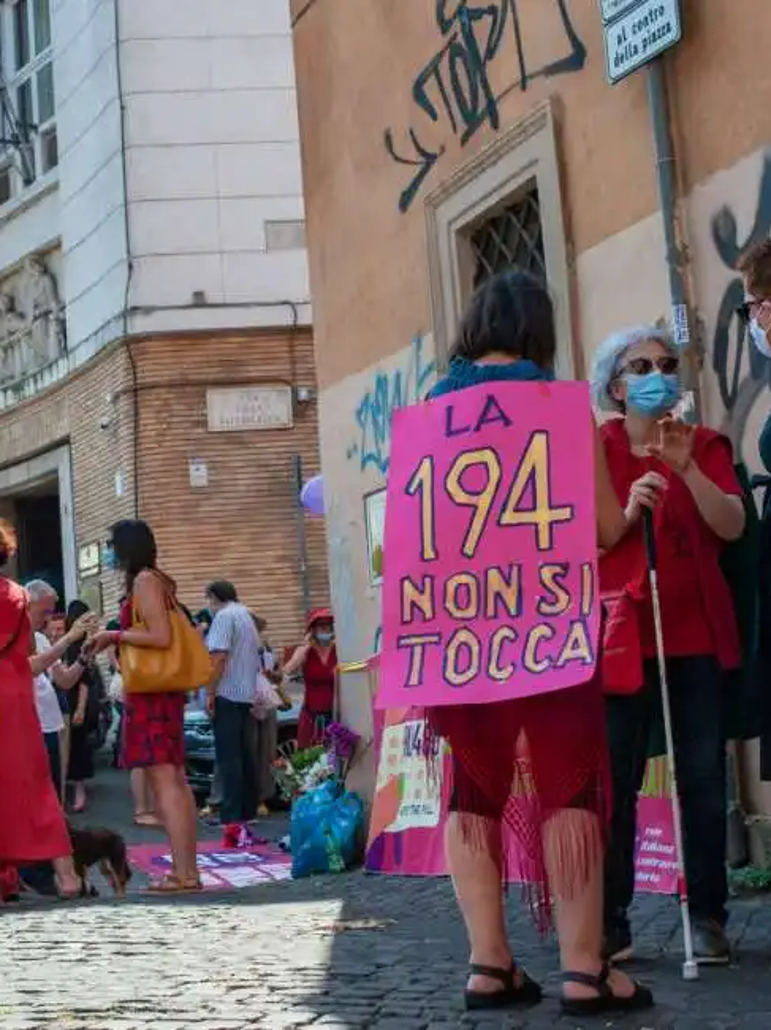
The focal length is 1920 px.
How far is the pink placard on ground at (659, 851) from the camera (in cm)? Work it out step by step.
Edges: (656, 797), (656, 894)
Actual span: about 34.5 cm
Span in the image = 894 - 797 = 97 px
Depth = focal length * actual span / span in the image = 1920 * 34.5 / 97 = 682.9 cm
